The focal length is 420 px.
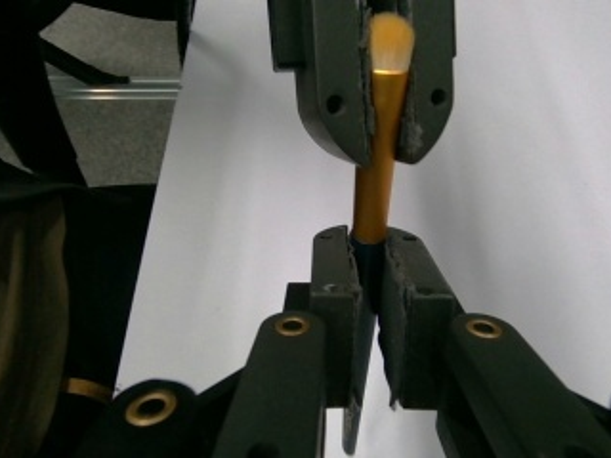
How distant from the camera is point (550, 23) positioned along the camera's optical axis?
328mm

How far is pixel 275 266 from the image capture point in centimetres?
22.9

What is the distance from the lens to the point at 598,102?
28.5 cm

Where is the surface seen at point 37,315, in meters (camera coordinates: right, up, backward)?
(-0.195, -0.063, -0.309)

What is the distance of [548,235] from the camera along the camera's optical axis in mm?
233

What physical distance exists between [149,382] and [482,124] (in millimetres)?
274

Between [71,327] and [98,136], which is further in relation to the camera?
[98,136]

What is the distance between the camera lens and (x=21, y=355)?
0.290 meters

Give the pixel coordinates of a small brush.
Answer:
(375, 180)

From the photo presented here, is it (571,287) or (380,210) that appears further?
(571,287)

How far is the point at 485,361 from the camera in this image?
6.0 cm

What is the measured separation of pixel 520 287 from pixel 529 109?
138 mm

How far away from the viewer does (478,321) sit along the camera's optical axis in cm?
6.9

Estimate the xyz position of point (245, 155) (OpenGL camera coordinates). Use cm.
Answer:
(-3.8, 4.8, -27.0)

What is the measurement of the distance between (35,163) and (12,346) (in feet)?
0.799

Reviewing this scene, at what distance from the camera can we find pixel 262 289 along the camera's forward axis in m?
0.223

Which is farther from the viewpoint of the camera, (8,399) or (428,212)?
(8,399)

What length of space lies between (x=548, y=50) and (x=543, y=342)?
0.771ft
